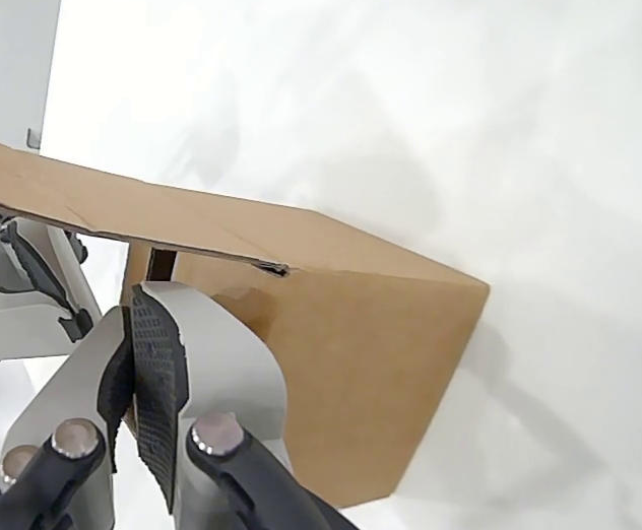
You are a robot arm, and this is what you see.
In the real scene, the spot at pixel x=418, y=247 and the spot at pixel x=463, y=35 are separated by 6.8 cm, point to point.
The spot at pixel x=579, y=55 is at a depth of 15.1 cm.
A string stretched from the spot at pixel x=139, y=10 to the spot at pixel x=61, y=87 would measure 20.0 cm.
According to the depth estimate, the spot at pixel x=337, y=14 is 21.7 cm from the camera.
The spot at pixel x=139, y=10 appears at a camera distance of 36.3 cm.
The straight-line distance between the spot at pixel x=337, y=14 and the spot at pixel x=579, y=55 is 10.2 cm.
